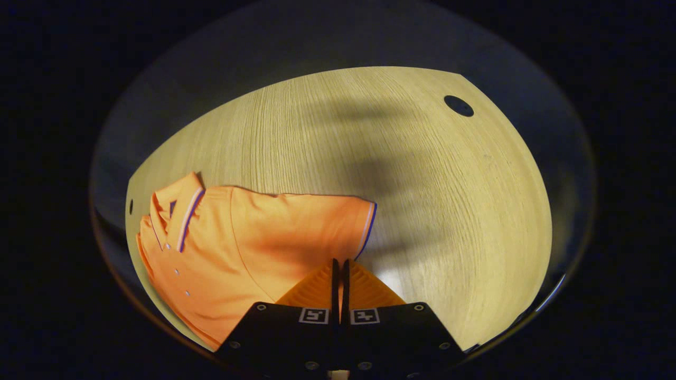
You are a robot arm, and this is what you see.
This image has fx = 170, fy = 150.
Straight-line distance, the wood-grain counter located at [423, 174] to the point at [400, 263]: 4 in.
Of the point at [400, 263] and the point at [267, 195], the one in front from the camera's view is the point at [400, 263].
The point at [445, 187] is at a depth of 6 in.
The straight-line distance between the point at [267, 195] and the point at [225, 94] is 10 in.
